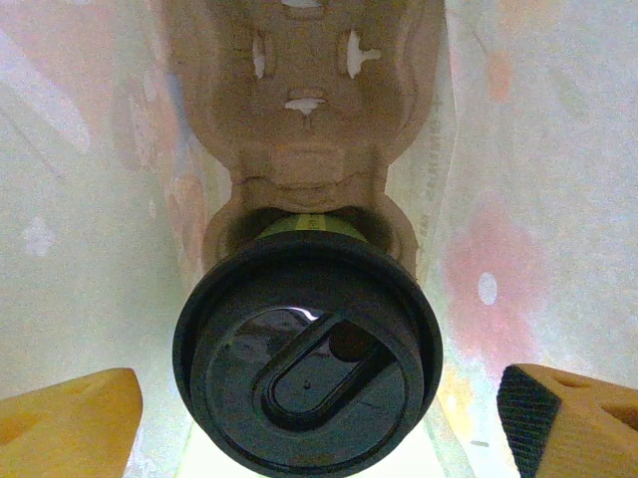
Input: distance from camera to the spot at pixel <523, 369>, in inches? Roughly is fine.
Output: 3 inches
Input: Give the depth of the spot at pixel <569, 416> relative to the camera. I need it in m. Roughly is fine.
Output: 0.07 metres
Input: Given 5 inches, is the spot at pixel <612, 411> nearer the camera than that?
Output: yes
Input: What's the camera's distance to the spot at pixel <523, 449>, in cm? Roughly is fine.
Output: 8 centimetres
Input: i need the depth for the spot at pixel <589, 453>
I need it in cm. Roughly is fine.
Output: 6 centimetres
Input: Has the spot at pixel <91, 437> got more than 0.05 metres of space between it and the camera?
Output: yes
